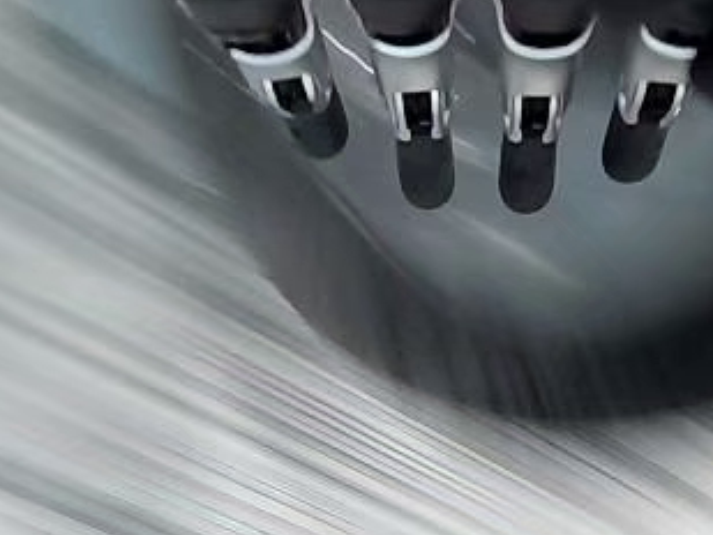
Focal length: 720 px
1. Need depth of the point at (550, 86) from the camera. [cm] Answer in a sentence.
The point at (550, 86) appears at a camera distance of 16.8 cm.
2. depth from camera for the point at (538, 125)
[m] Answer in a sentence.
In this image, the depth of the point at (538, 125) is roughly 0.167 m.
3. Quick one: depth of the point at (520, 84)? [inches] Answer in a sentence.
The camera sees the point at (520, 84) at a depth of 6.1 in.
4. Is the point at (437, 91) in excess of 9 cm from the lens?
yep
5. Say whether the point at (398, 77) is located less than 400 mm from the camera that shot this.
yep
